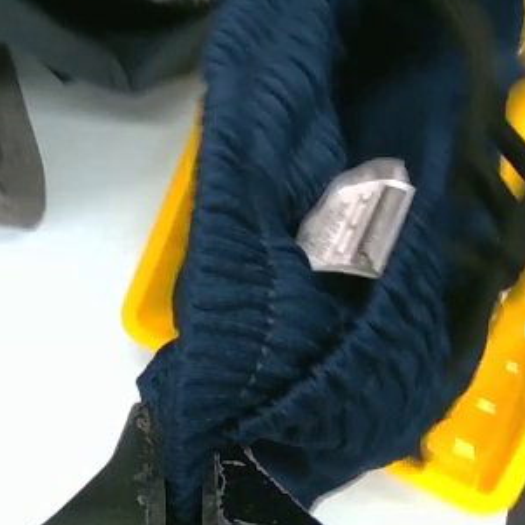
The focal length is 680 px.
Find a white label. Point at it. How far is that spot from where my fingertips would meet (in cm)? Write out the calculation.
Where the fingertips would meet: at (187, 421), depth ≈ 14.9 cm
White label: at (353, 217), depth ≈ 14.0 cm
Ahead = object depth − fingertip depth = 14.0 − 14.9 = -0.9 cm
Right of the fingertips ≈ 3.4 cm
Down from the fingertips ≈ -4.3 cm
Distance = √(ahead² + right² + down²) = √((-0.9)² + 3.4² + (-4.3)²) = 5.6 cm
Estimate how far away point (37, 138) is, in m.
0.521
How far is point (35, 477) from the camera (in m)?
0.527
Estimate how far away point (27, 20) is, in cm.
33.2
